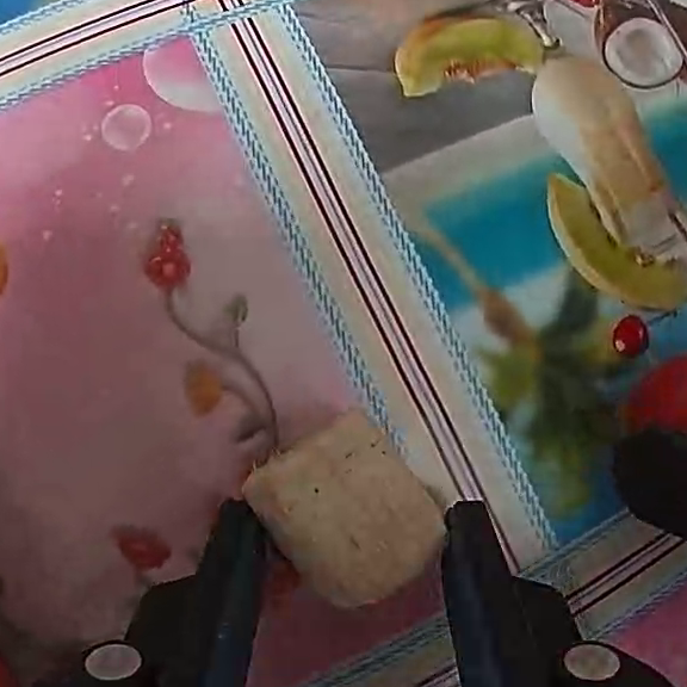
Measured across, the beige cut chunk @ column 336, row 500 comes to 24 millimeters.
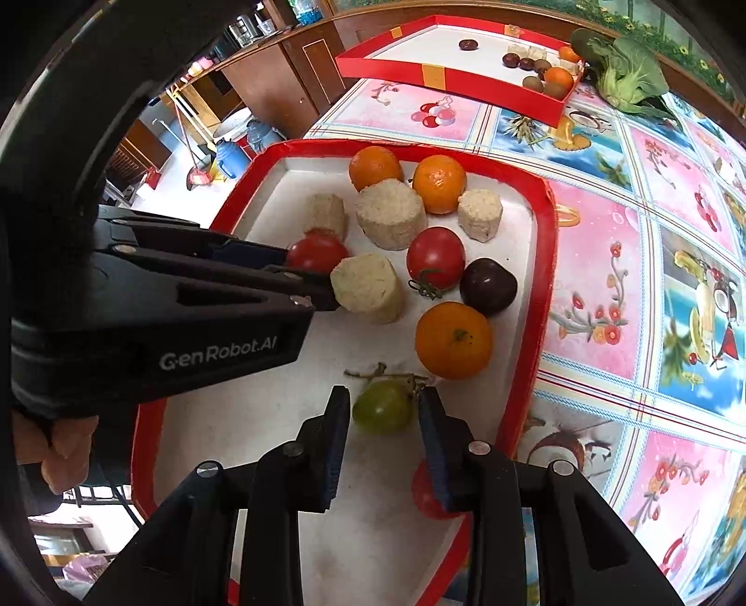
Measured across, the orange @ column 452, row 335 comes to 34 millimeters.
